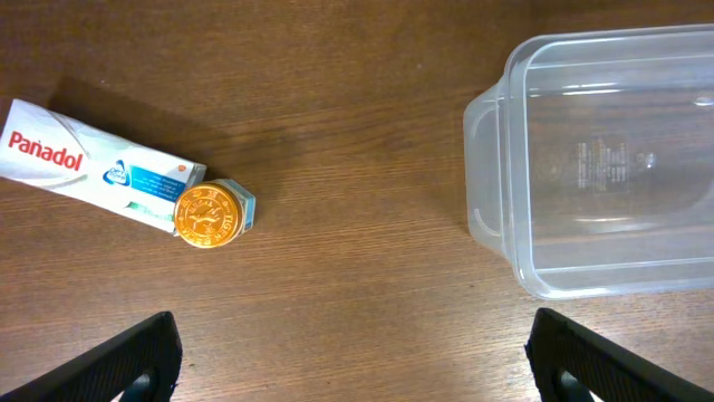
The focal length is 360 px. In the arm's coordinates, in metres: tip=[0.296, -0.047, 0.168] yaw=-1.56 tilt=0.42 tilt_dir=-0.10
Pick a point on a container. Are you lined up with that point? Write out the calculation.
Container: pixel (588, 128)
Where the gripper would land: (345, 237)
Offset right in the picture ≈ 0.189 m
Offset up in the picture ≈ 0.086 m
Picture right, in the arm's axes = (cos(yaw), sin(yaw)) = (cos(-1.56), sin(-1.56)) = (0.011, -1.000)
Picture up, in the arm's axes = (-sin(yaw), cos(yaw)) = (1.000, 0.011)
Move = offset right × picture right + offset up × picture up = 0.189 × (0.011, -1.000) + 0.086 × (1.000, 0.011) = (0.088, -0.188) m
Goal = tip + move = (0.296, -0.047) + (0.088, -0.188) = (0.384, -0.235) m
Distance to move = √(0.088² + (-0.188)²) = 0.208 m
Lined up (within 0.02 m)? 0.208 ≥ 0.02, so no
